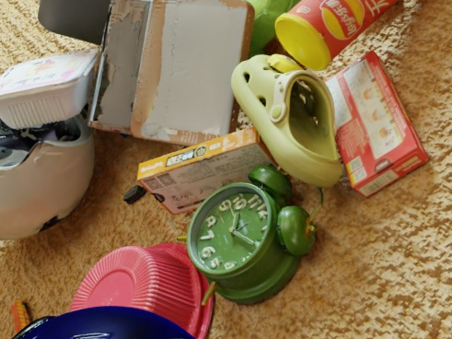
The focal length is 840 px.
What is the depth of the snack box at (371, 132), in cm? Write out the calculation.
Endpoints: (341, 70), (395, 181)
True span ~ 12.6 cm
Span in pixels = sqrt((395 - 341)**2 + (181 - 70)**2) = 123 px
Depth = focal length * true span / span in pixels = 840 * 12.6 / 123 = 86.0 cm
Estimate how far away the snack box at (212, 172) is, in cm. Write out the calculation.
Endpoints: (147, 192), (267, 152)
True span ~ 13.9 cm
Span in pixels = sqrt((267 - 147)**2 + (192 - 152)**2) = 126 px
Depth = focal length * true span / span in pixels = 840 * 13.9 / 126 = 92.7 cm
